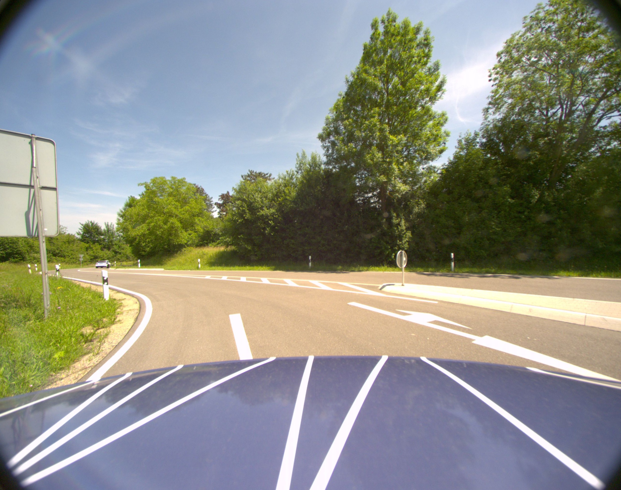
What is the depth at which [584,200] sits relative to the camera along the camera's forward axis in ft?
37.6

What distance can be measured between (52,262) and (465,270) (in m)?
73.5

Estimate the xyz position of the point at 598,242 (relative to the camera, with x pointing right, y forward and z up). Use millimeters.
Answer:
(14740, 11199, 237)

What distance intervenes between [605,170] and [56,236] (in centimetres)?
2113

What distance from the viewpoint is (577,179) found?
34.1 ft

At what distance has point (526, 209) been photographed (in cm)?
1262

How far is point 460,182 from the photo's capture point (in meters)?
14.1

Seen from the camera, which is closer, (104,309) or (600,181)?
(104,309)

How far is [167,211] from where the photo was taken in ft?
89.9

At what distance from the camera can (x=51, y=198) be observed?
5649 mm

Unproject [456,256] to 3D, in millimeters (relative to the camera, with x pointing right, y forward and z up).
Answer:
(9498, 14349, -616)

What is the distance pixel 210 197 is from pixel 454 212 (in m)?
55.6

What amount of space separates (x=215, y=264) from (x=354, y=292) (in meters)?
19.7

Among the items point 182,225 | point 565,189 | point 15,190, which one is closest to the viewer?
point 15,190

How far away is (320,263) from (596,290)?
14822mm

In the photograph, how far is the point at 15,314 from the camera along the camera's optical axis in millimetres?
5785

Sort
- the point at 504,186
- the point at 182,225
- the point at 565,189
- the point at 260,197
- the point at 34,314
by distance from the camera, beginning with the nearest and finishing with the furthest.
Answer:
the point at 34,314, the point at 565,189, the point at 504,186, the point at 260,197, the point at 182,225

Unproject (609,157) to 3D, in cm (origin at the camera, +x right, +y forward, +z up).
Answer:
(1337, 979, 404)

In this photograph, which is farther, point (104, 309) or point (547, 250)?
point (547, 250)

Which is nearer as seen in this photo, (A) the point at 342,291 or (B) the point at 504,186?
(A) the point at 342,291

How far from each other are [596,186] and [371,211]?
11056 millimetres

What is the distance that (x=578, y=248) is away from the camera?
11.2m

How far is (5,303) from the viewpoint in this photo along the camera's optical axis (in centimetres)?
582
